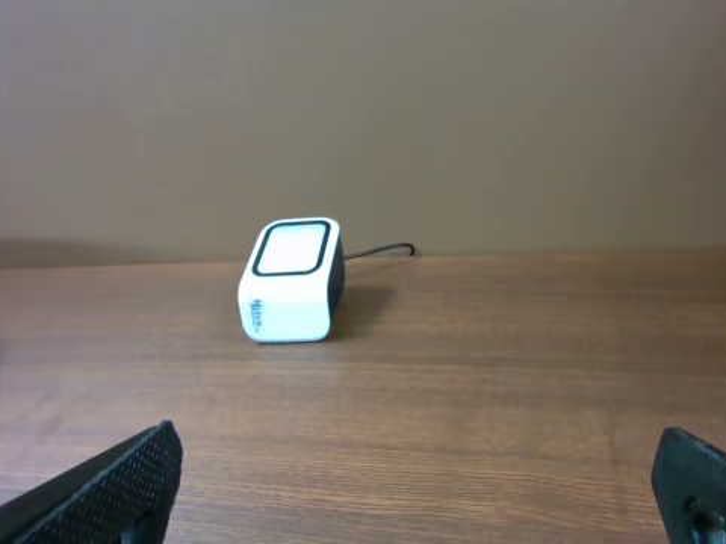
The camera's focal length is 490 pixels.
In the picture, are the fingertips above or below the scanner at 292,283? below
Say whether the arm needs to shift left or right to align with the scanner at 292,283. left
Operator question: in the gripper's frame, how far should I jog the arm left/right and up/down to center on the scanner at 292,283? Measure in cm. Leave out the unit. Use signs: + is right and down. -12.1, 13.4
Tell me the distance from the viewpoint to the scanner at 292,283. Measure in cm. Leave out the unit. 46.8
